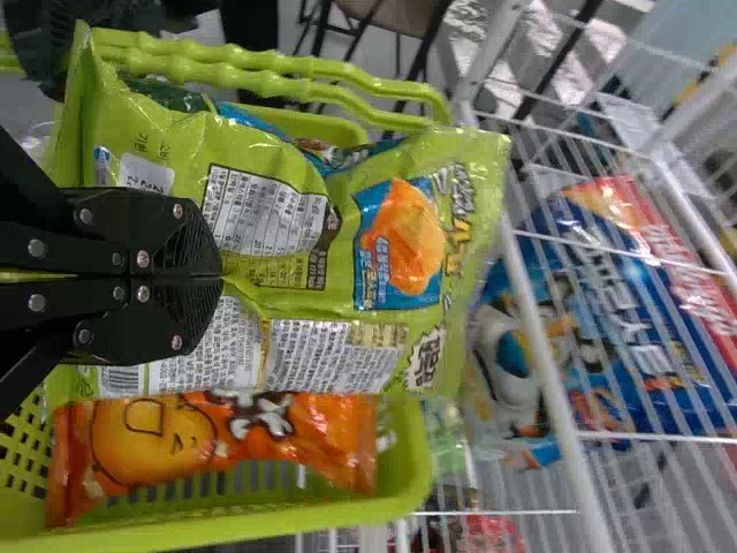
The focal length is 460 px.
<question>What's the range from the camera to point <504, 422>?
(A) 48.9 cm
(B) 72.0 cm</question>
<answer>(A)</answer>
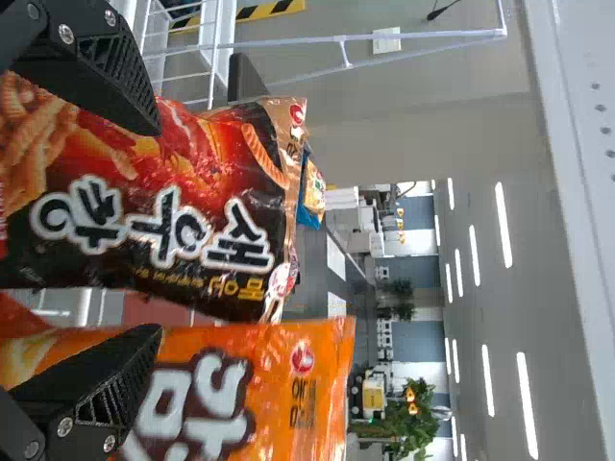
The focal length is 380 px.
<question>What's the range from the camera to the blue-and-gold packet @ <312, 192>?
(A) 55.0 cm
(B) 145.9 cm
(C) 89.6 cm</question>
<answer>(B)</answer>
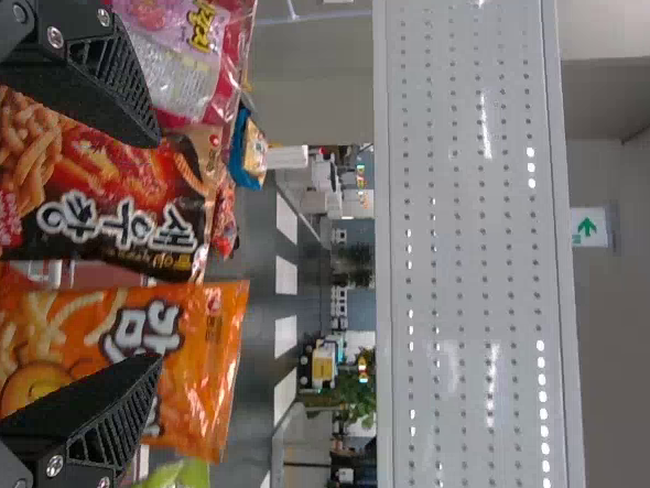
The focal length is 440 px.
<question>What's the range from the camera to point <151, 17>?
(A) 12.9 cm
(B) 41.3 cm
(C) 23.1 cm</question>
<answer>(B)</answer>
